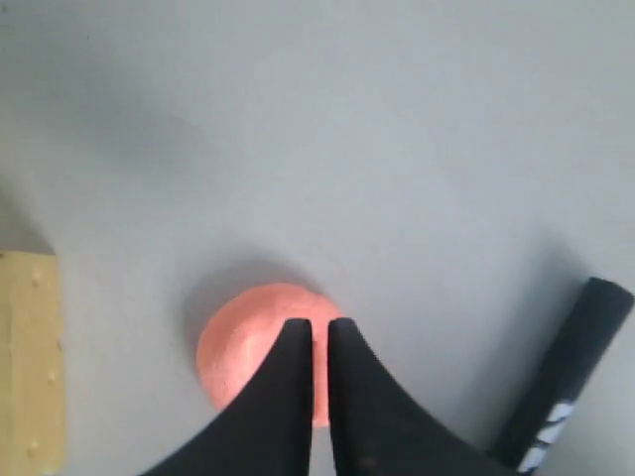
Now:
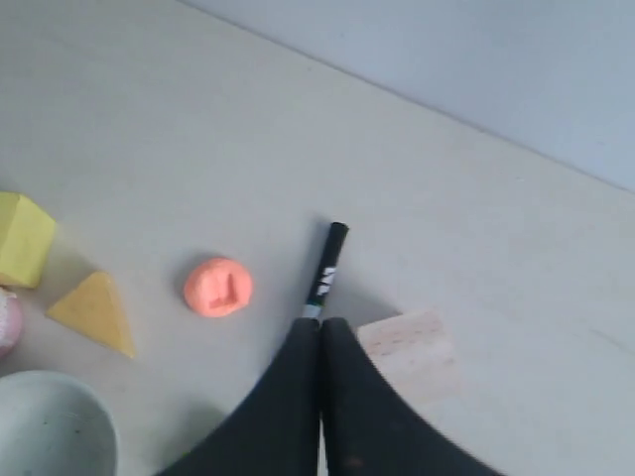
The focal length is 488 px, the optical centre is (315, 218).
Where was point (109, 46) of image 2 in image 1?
out of view
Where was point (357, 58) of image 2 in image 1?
out of view
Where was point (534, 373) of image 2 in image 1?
out of view
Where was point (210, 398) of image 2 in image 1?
out of view
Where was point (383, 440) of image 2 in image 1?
on the gripper
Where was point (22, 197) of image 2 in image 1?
out of view
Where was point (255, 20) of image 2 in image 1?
out of view
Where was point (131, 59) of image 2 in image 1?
out of view
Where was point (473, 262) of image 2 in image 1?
out of view
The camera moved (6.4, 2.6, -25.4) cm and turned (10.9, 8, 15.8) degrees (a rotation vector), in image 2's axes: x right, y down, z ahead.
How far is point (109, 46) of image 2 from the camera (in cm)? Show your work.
Match in image 1: out of view, so can't triangulate
Estimated depth ~ 50.1 cm
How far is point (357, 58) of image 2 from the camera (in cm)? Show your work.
Match in image 1: out of view, so can't triangulate
Estimated depth ~ 47.7 cm
